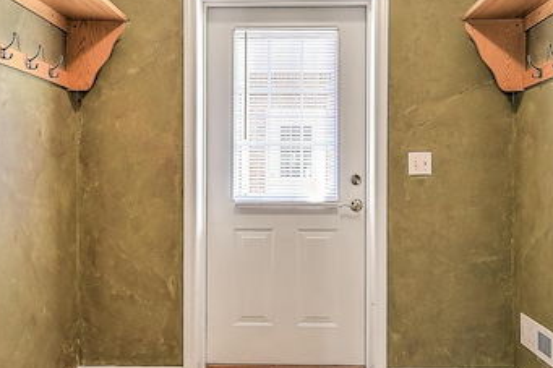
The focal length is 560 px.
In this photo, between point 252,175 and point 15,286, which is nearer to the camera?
point 15,286

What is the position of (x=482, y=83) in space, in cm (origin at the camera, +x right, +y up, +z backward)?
(100, 49, -269)

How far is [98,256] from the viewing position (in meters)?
2.81

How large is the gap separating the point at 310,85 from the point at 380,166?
0.59m

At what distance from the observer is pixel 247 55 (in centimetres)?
298

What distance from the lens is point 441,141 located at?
271 cm

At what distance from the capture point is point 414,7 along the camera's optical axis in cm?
271

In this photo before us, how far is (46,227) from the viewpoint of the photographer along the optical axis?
2.47 metres

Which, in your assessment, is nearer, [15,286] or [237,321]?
[15,286]

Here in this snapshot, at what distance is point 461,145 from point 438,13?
2.13 feet

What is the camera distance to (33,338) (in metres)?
2.36

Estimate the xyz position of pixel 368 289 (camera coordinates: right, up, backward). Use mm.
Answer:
(492, -557, -2969)

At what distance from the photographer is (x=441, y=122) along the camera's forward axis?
2711 millimetres

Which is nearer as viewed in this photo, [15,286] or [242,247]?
[15,286]

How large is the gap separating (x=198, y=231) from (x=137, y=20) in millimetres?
1084

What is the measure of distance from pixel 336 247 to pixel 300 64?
994 millimetres

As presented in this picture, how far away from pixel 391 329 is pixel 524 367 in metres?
0.62

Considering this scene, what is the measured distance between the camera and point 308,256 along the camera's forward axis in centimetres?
303

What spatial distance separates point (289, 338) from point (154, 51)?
1.65m

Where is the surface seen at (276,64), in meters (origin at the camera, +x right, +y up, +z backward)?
(0.00, 0.64, -2.97)

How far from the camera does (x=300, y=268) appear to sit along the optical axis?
3031 millimetres
